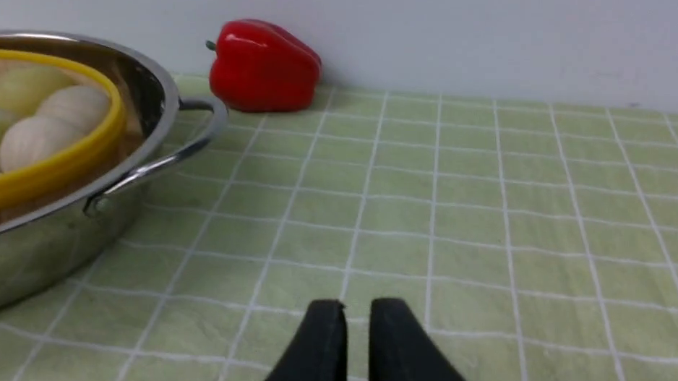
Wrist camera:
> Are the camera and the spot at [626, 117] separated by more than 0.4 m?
Yes
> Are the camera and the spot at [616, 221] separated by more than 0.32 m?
Yes
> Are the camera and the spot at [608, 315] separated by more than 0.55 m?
No
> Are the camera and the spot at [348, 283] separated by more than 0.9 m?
No
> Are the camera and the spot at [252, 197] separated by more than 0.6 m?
No
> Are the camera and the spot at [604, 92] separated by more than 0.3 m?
Yes
